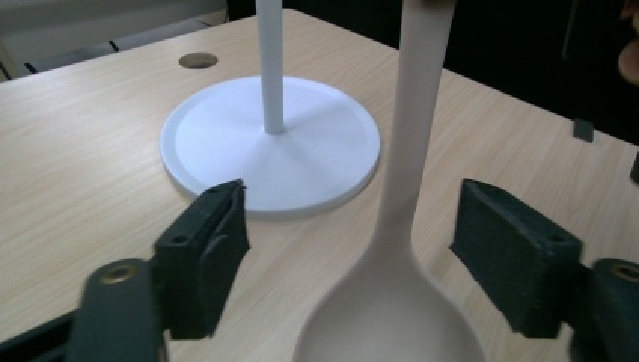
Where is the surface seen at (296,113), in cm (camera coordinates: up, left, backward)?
(7.1, 2.5, -34.3)

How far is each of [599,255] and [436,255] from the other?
13.4 centimetres

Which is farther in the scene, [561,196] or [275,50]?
[561,196]

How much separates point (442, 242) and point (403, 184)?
154mm

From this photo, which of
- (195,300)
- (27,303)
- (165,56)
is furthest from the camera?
(165,56)

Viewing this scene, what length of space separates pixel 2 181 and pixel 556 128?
0.556 meters

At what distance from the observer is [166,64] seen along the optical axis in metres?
0.421

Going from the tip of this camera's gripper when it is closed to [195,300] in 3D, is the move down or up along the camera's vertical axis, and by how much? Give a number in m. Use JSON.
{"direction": "down", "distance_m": 0.017}

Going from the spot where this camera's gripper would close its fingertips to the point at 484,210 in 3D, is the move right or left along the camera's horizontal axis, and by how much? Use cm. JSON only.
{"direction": "right", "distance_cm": 3.4}

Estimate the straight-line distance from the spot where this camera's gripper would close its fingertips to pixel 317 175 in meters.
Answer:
0.168

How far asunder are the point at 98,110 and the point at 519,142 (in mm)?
454

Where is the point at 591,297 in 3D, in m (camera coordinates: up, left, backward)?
(-0.022, -0.051, -0.061)

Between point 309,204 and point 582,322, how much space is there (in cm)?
20.2

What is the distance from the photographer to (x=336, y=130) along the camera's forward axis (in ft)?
1.081

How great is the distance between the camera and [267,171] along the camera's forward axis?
0.919ft

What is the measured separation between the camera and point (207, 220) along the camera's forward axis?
0.076 meters

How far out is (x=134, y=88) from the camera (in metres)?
0.376

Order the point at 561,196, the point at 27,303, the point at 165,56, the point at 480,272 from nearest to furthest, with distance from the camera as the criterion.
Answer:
1. the point at 480,272
2. the point at 27,303
3. the point at 561,196
4. the point at 165,56

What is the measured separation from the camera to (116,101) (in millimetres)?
354

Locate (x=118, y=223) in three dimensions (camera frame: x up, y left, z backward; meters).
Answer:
(-0.032, 0.150, -0.243)

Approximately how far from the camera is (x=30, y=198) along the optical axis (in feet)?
0.832

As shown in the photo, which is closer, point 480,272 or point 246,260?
point 480,272

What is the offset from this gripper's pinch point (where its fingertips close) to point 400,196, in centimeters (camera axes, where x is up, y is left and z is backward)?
(0.1, -2.2, -1.4)

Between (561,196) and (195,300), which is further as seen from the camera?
(561,196)

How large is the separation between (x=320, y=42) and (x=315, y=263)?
14.88 inches

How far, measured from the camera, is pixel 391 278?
15.3cm

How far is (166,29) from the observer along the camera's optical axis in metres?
1.861
